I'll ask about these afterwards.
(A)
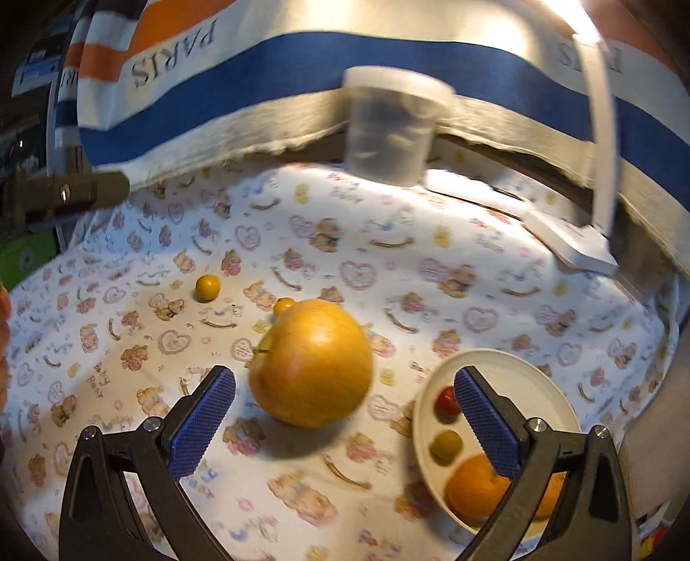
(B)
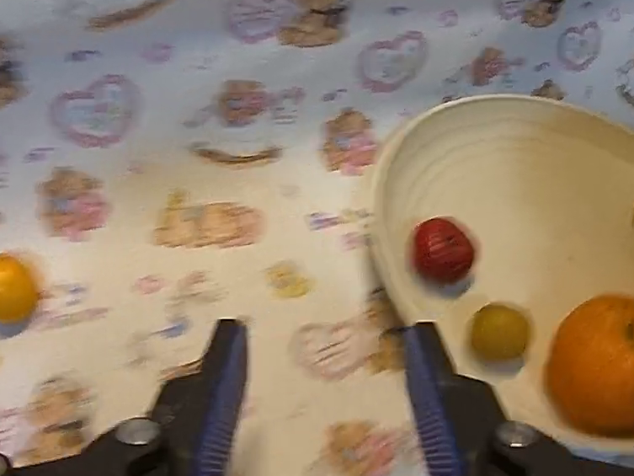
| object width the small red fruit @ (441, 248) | 1.0 in |
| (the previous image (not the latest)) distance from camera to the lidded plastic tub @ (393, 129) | 7.7 in |
